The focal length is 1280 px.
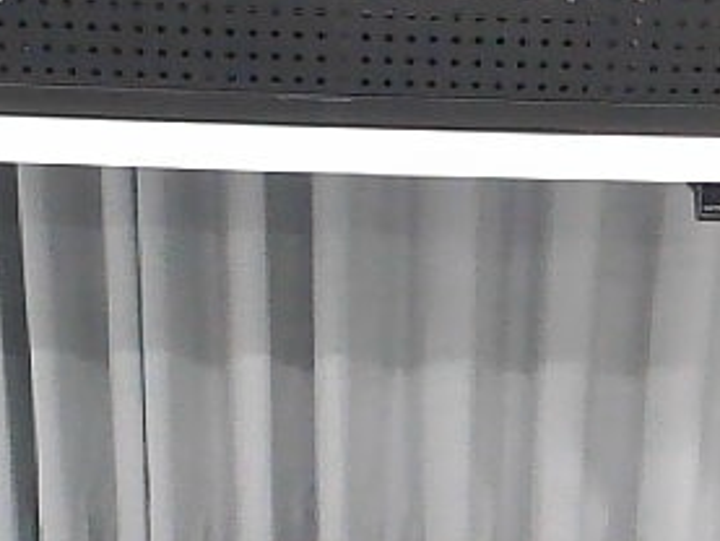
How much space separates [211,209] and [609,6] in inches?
33.37

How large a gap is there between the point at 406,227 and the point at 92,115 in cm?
78.2

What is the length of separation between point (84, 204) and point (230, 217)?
0.622 feet

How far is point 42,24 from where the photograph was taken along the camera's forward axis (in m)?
0.92

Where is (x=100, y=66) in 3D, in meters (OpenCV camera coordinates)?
(-0.183, -0.144, 0.927)

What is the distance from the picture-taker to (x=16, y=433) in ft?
5.87

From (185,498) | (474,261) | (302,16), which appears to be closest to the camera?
(302,16)

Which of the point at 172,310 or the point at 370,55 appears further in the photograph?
the point at 172,310

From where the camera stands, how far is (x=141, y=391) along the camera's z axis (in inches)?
68.64

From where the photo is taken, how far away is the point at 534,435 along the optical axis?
176.1 cm

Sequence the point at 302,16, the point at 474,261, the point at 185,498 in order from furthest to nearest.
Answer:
the point at 185,498, the point at 474,261, the point at 302,16

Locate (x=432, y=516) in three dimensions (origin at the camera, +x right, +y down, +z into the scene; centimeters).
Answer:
(10.2, 34.9, 179.9)

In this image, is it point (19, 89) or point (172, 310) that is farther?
point (172, 310)

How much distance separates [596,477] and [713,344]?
0.26 m

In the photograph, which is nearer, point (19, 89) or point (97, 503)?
point (19, 89)

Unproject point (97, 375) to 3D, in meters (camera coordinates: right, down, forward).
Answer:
(-0.358, 0.144, 1.765)

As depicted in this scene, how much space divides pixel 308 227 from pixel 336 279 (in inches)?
3.16

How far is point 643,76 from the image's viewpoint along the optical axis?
36.31 inches

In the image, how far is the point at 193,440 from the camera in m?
1.78

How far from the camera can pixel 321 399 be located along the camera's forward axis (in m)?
1.74

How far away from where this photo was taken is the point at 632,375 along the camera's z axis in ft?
5.72

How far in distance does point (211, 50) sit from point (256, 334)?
831 mm

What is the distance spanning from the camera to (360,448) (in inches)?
69.84
